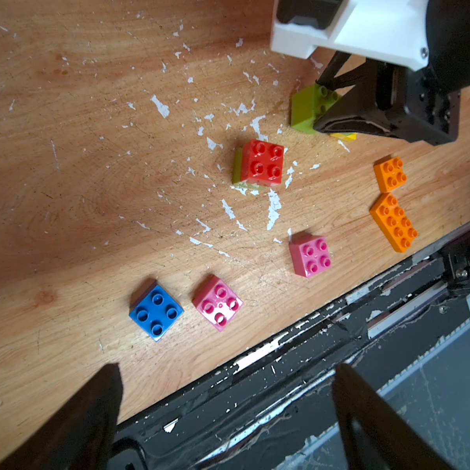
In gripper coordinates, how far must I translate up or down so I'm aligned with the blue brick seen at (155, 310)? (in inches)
Go 2.5 inches down.
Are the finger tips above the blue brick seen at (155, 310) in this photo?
No.
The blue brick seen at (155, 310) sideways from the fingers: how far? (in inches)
About 2.2 inches to the left, I think.
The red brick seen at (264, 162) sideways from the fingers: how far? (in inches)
About 1.4 inches to the right, I think.
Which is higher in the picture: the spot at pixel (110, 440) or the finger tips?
In the picture, the finger tips appear higher than the spot at pixel (110, 440).
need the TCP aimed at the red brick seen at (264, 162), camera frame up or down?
Direction: up.
